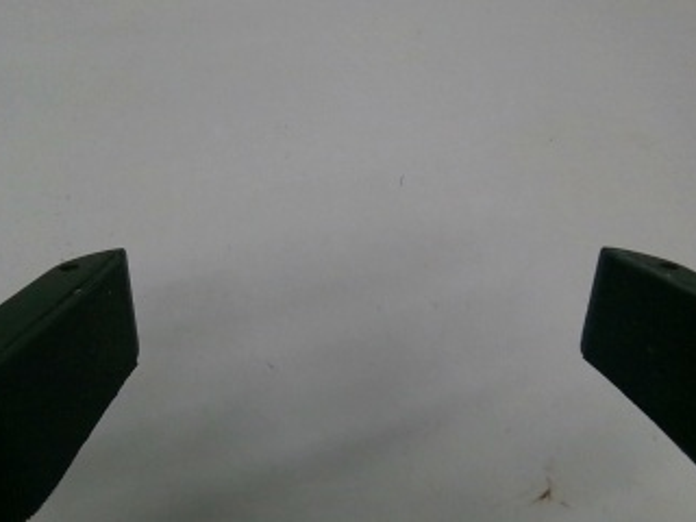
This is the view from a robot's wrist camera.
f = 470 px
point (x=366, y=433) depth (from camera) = 12.7 centimeters
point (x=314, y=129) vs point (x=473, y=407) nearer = point (x=473, y=407)
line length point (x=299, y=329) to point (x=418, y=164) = 8.2 centimeters
